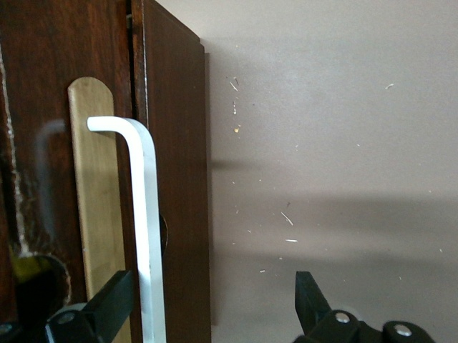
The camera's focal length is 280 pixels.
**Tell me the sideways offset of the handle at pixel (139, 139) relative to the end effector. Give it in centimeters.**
left 3.5 centimeters

